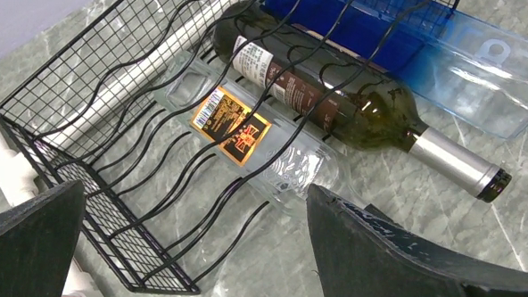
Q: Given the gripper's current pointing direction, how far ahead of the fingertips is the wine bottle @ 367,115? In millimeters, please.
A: 145
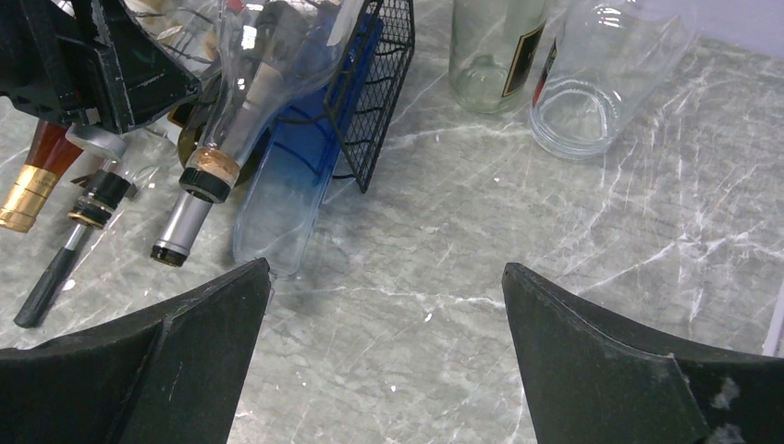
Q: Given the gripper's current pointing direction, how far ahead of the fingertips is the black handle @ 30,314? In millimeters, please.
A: 95
